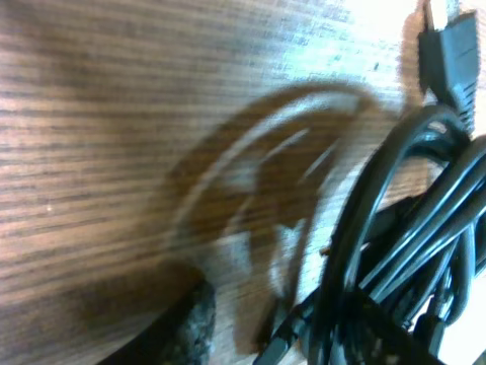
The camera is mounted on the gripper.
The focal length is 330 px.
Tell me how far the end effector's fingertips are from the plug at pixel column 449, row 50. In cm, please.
9.9 centimeters away.
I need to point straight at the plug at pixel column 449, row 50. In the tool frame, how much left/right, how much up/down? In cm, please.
Go 5.7 centimeters right and 6.4 centimeters up.
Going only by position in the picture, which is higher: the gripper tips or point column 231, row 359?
In the picture, the gripper tips appear higher than point column 231, row 359.
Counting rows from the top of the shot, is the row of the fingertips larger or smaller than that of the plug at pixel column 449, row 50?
The row number is larger for the fingertips.
